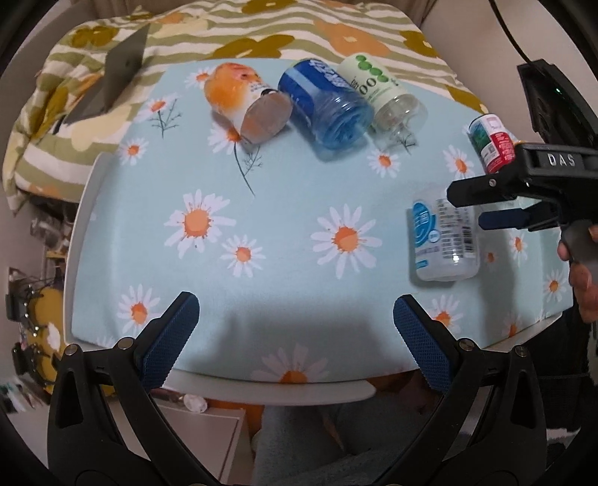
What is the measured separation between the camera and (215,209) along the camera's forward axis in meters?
0.197

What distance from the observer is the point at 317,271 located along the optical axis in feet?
0.623

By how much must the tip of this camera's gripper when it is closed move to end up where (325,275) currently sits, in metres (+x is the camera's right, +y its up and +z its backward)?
(0.024, -0.004, -0.059)

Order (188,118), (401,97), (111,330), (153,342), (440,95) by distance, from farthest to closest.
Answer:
(440,95), (188,118), (401,97), (111,330), (153,342)

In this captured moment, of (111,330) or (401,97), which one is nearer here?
(111,330)

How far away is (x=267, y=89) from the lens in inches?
6.96

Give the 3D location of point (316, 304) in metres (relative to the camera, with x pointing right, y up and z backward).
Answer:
(0.015, -0.062, -0.181)

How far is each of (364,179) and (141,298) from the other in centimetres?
24.2

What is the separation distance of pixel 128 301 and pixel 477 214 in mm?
398

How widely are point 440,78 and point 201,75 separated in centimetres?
71.7

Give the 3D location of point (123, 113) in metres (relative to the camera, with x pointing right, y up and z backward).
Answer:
(-0.492, 0.324, -0.451)

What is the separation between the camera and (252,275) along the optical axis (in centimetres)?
18.3

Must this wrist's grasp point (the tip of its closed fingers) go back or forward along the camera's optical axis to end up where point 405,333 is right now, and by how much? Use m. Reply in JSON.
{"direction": "back", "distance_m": 0.037}

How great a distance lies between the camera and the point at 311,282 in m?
0.186

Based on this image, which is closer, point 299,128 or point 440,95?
point 299,128

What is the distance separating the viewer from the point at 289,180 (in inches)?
8.39

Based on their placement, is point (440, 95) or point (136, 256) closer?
point (136, 256)

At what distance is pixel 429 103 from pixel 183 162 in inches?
14.19

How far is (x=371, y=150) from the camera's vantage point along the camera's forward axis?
0.235 m

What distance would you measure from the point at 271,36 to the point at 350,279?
30.49 inches

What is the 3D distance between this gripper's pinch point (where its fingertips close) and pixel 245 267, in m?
0.069

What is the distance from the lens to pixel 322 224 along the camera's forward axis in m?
0.203

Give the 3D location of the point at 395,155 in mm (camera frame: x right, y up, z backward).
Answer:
(112, 84, -237)

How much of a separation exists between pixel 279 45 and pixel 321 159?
57.2 centimetres

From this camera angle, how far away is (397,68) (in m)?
0.583

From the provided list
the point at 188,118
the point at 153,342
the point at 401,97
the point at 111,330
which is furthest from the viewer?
the point at 188,118

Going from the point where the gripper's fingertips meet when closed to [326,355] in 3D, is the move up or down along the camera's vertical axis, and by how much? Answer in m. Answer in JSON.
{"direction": "down", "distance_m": 0.068}
